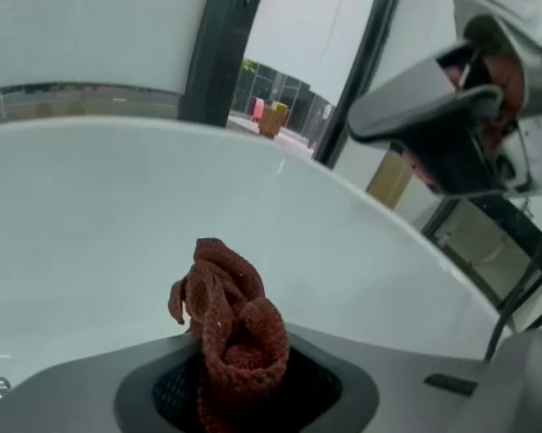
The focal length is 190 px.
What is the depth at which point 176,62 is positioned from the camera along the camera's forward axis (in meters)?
0.541

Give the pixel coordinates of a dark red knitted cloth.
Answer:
(235, 349)

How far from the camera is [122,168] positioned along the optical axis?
0.783ft

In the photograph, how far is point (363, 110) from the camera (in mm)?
131

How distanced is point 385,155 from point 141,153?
3.784 feet

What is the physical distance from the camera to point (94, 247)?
24.2 centimetres

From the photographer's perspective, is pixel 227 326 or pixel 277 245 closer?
pixel 227 326

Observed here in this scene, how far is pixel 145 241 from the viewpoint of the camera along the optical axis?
11.83 inches

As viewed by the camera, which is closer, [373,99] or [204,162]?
[373,99]

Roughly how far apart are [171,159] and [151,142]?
0.133 feet

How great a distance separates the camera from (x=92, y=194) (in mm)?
220

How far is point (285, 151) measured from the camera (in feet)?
1.324

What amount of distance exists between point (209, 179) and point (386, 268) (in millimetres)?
321

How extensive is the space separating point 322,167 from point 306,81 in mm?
751

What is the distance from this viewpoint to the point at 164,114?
62.8 centimetres

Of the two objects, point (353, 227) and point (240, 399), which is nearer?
point (240, 399)

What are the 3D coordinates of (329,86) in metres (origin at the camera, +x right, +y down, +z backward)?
(0.330, -0.692, -0.945)

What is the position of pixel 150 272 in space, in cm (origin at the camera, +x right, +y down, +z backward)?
(-23.5, 10.8, -32.4)
